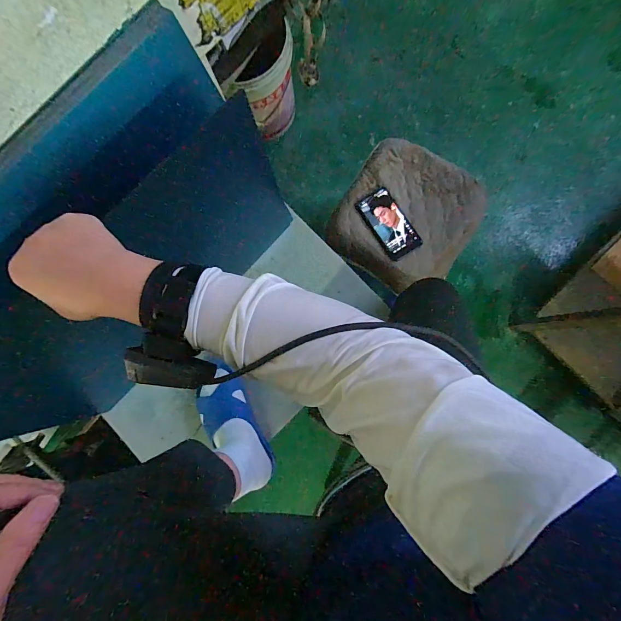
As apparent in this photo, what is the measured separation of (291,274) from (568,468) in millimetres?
633

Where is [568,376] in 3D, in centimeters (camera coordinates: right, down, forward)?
(76.0, 19.4, 101.0)

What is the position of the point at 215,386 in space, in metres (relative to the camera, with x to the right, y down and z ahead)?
(-0.191, 0.153, 0.685)

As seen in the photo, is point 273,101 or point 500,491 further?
point 273,101

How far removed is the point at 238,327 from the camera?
10.14 inches

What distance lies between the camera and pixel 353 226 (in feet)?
2.656

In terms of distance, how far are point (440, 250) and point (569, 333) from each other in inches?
20.98

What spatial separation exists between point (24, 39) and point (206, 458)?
54.9cm

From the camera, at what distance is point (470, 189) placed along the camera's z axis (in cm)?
79.9

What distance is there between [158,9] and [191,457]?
22.91 inches

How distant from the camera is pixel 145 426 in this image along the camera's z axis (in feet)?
2.393

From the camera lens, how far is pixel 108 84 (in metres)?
0.383

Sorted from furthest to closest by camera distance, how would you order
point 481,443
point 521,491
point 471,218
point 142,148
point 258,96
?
point 258,96 > point 471,218 > point 142,148 > point 481,443 > point 521,491

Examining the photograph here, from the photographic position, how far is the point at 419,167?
2.694ft

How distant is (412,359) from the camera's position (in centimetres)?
22.1

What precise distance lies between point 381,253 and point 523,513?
0.695m

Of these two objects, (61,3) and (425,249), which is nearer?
(61,3)

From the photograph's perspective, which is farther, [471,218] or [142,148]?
[471,218]

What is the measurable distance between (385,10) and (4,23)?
707 millimetres

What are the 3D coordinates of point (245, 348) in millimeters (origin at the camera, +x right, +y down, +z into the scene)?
(-49, 29, 261)

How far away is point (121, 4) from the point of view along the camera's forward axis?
346mm

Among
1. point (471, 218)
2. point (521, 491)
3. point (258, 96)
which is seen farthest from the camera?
point (258, 96)

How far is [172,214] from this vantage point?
0.514 m
